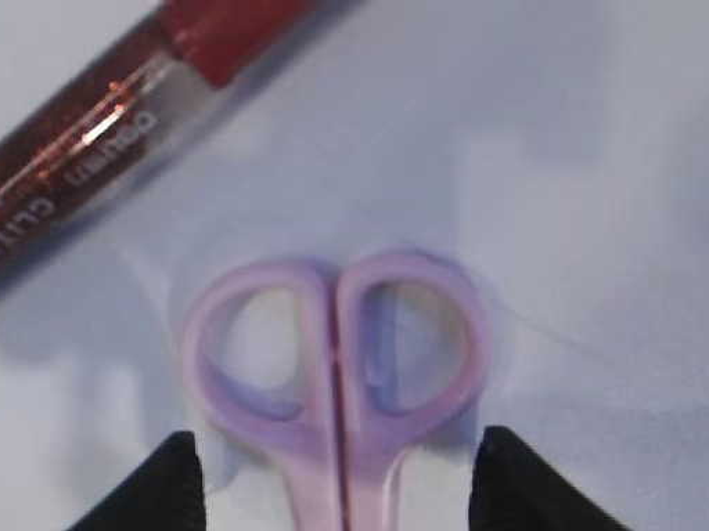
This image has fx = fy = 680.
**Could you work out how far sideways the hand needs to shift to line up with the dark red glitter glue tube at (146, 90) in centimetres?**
Left 2.6 centimetres

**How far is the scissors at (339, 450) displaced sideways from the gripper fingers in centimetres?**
Right 0.1 centimetres

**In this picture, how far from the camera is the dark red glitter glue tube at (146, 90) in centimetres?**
Roughly 9.6 centimetres

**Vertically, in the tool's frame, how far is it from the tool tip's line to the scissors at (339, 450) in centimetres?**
Down 0.3 centimetres

